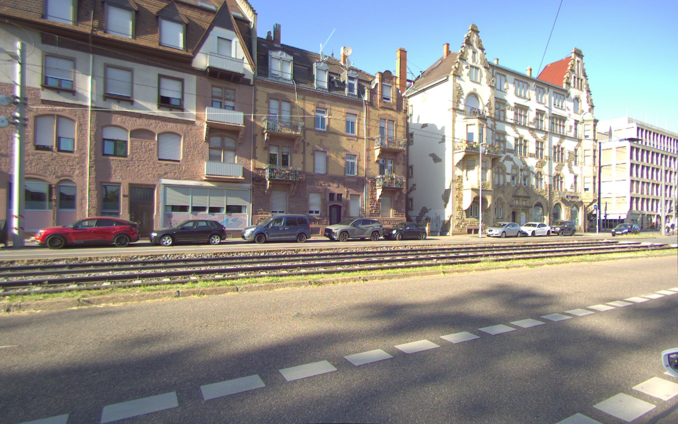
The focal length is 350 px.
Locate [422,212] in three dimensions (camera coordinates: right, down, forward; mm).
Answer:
(9137, -245, 39300)

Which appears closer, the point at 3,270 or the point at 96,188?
the point at 3,270

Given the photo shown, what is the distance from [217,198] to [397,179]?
615 inches

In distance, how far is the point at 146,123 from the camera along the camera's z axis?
22.6 m

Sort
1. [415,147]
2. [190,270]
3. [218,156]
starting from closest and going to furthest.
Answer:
1. [190,270]
2. [218,156]
3. [415,147]

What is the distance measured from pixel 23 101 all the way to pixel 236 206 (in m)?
12.8

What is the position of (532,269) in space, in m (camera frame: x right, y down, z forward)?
(5.29, 1.46, 9.63)

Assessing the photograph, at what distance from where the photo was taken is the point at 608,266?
10.7 m

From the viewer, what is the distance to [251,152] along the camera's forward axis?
84.9 ft

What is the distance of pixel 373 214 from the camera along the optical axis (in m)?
31.2

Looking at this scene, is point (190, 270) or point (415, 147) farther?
point (415, 147)

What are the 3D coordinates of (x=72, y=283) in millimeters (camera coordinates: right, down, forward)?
(-6204, 1525, 8003)

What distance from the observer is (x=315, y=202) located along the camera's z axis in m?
28.9

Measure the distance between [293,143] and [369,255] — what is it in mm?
15409

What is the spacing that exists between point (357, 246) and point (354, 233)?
807 cm

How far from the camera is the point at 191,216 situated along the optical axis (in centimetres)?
2386

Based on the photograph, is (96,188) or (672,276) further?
(96,188)

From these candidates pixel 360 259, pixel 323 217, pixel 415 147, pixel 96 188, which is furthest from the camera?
pixel 415 147

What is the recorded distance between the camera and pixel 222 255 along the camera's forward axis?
12900mm

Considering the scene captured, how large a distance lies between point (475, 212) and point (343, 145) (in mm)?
17847

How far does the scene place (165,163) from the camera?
23082 mm

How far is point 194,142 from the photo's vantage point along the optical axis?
23977 millimetres

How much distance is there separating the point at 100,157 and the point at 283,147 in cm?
1191
